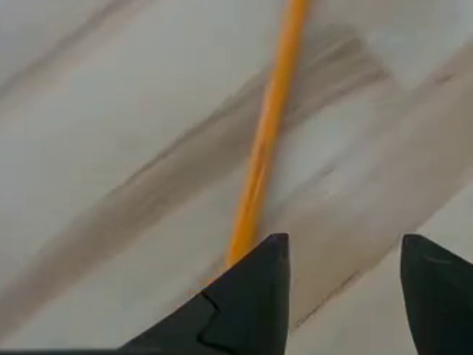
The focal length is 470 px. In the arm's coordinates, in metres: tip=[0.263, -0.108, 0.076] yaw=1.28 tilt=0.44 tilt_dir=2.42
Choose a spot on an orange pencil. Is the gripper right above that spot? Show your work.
Orange pencil: at (253, 181)
Going straight down, the gripper lands at: (294, 232)
Gap right in the picture ≈ -0.015 m
Gap up in the picture ≈ 0.019 m
Picture right, in the arm's axes = (cos(yaw), sin(yaw)) = (cos(1.28), sin(1.28)) = (0.287, 0.958)
Picture up, in the arm's axes = (-sin(yaw), cos(yaw)) = (-0.958, 0.287)
Move = gap right × picture right + gap up × picture up = -0.015 × (0.287, 0.958) + 0.019 × (-0.958, 0.287) = (-0.023, -0.009) m
Goal = tip + move = (0.263, -0.108) + (-0.023, -0.009) = (0.240, -0.117) m
Distance to move = √((-0.023)² + (-0.009)²) = 0.025 m
Lined up (within 0.02 m)? 0.025 ≥ 0.02, so no
